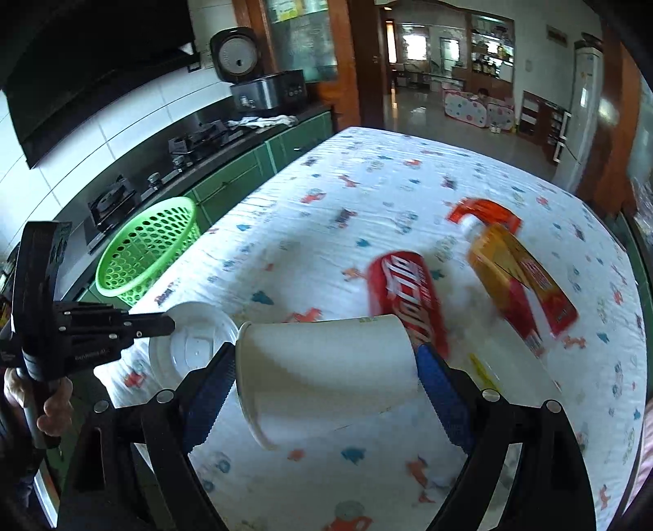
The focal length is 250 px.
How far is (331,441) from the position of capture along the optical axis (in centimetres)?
18.2

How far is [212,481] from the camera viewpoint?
0.160 m

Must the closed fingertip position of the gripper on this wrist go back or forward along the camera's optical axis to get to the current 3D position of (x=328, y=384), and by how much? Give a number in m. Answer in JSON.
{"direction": "back", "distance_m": 0.023}

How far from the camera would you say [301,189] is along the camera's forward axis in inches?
16.63

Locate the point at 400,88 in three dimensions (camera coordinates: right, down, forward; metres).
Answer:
(1.753, -4.439, 4.447)

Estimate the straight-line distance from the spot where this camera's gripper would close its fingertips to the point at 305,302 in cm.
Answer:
14.9

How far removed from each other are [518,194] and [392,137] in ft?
1.075

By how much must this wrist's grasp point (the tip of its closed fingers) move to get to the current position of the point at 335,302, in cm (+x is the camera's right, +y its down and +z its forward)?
(0.9, -1.0, 14.0)

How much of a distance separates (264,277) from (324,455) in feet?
0.702

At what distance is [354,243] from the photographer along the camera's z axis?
0.321m

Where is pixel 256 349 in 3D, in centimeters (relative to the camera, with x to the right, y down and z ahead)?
(-3.2, 3.3, 11.1)

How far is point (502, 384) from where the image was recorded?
7.21 inches

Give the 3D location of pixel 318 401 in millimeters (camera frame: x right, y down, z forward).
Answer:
(-3, 55, 103)

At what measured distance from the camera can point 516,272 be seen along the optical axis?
0.189m

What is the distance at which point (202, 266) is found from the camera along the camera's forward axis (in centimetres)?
33.8

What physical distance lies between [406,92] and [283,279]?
18.810 ft

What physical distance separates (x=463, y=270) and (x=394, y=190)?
18.5 centimetres

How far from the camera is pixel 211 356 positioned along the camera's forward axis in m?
0.206

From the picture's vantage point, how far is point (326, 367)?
109 millimetres

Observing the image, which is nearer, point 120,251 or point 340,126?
point 120,251

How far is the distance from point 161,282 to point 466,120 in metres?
3.991

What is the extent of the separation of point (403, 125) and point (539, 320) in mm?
3288

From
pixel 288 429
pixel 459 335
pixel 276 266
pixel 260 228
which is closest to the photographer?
pixel 288 429

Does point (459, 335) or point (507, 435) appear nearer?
point (507, 435)

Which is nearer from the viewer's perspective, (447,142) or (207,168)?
(207,168)

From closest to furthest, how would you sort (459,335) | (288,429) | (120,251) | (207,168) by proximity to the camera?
(288,429) < (459,335) < (120,251) < (207,168)

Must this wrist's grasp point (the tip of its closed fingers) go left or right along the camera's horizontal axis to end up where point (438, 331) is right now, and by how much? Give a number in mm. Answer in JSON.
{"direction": "right", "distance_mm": 81}
